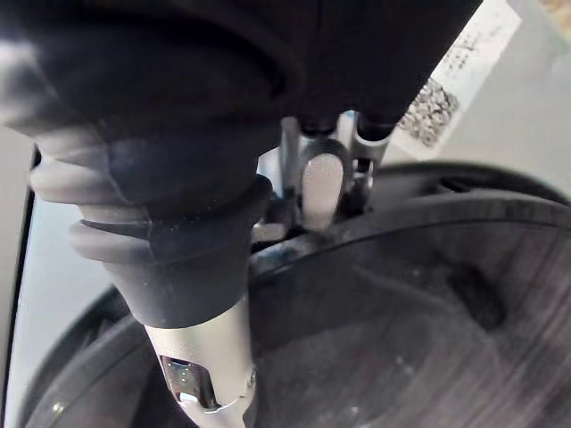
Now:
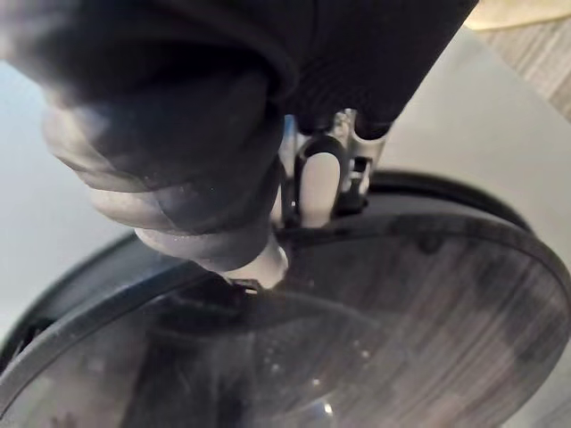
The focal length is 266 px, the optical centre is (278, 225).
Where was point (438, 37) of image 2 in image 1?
on the gripper
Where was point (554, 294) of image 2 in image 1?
out of view
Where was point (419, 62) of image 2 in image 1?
on the gripper
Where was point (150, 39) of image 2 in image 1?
on the gripper
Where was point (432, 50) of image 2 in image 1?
on the gripper
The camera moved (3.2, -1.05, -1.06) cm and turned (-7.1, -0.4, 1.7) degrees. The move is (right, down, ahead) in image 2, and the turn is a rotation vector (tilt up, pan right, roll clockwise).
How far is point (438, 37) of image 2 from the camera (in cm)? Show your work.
Same point in image 1: it moves with the camera, so can't triangulate
Estimated depth ≈ 5.4 cm
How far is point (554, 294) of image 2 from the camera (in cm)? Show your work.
Same point in image 1: out of view, so can't triangulate
Estimated depth ≈ 18.9 cm
